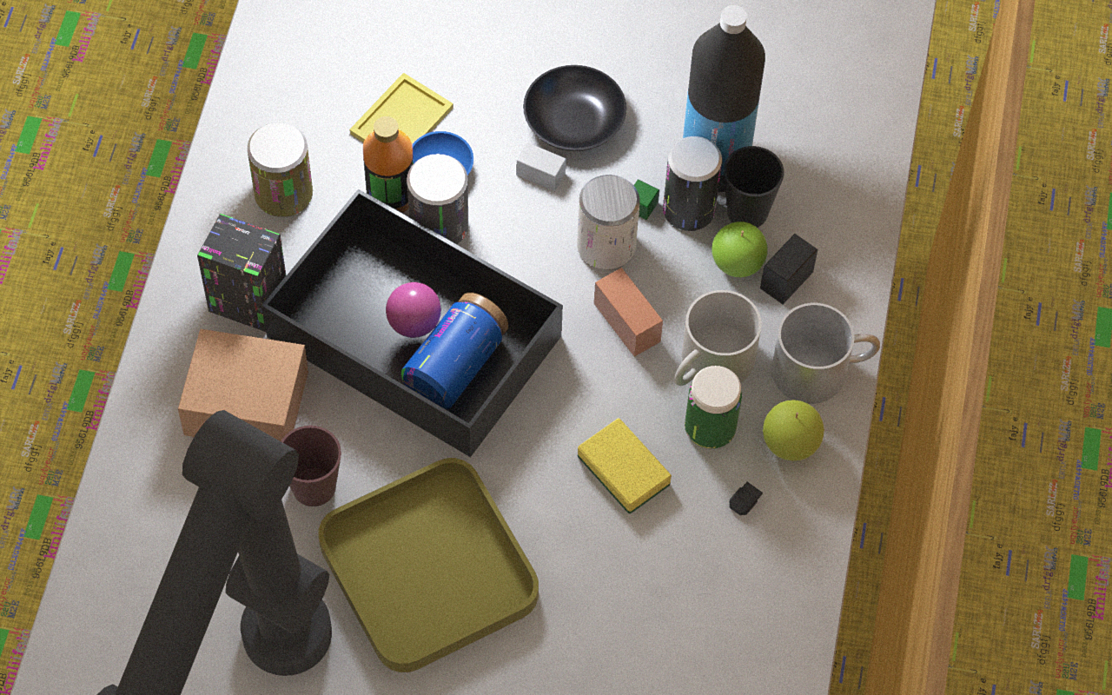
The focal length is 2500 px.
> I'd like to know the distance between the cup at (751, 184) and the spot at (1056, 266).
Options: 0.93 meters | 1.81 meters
0.93 meters
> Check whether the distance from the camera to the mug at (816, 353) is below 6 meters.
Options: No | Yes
Yes
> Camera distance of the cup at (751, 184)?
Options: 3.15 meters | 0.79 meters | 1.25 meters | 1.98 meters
3.15 meters
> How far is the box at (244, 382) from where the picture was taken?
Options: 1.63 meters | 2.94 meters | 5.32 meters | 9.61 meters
2.94 meters
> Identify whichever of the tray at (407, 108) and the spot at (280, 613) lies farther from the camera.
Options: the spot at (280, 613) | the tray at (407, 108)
the tray at (407, 108)
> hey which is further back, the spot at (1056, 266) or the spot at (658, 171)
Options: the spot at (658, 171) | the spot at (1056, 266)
the spot at (1056, 266)
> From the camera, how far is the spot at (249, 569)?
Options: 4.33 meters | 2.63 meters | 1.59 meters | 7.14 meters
2.63 meters
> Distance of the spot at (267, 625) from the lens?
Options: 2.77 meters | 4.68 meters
2.77 meters
